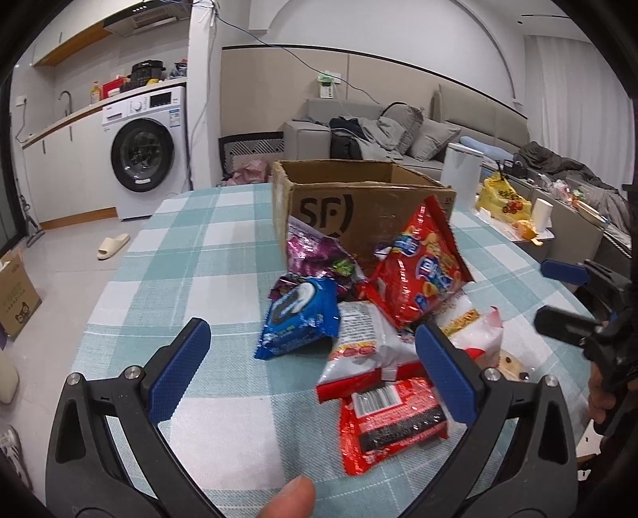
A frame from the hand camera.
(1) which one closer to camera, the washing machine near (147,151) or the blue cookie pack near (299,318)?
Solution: blue cookie pack
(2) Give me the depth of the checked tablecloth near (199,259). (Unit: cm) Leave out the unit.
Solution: 31.8
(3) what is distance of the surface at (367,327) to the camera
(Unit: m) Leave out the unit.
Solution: 0.171
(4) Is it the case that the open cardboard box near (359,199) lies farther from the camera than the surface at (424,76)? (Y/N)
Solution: N
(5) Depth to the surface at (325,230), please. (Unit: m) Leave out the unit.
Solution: 0.260
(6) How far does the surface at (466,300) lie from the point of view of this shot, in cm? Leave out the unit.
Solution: 17.9
